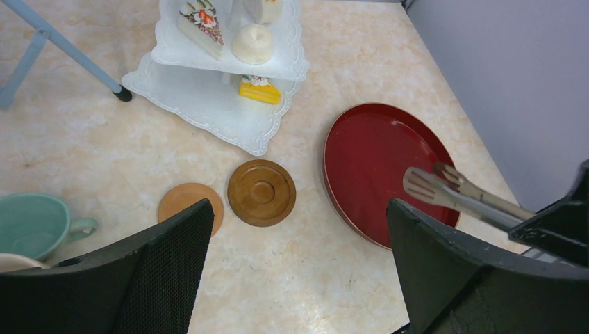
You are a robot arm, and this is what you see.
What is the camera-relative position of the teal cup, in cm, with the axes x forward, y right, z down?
(35.1, -31.0, 6.9)
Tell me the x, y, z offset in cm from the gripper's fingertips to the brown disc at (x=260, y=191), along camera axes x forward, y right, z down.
(33.0, -6.2, 1.9)
